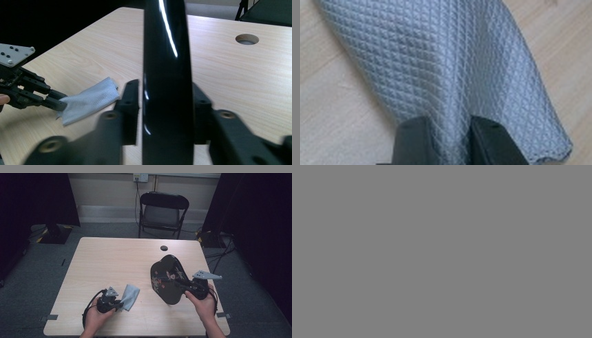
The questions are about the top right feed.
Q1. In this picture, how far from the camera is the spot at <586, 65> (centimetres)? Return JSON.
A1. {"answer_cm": 15.4}

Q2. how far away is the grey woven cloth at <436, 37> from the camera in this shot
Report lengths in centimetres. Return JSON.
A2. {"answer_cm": 10.3}

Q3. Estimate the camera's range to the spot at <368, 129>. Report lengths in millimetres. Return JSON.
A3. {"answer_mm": 121}

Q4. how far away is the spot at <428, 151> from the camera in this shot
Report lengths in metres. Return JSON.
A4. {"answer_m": 0.083}

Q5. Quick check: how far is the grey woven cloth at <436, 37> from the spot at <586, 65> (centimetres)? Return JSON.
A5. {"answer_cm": 8.1}

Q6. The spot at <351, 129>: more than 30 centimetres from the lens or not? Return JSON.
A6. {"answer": false}

